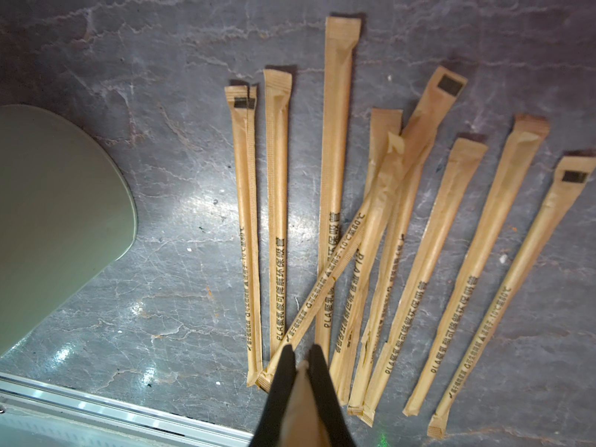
farther item, the point at 136,366 vs the point at 458,208: The point at 136,366.
distance from camera to the point at 173,257: 19 cm.
the point at 173,257 distance from the point at 8,401: 36 cm.
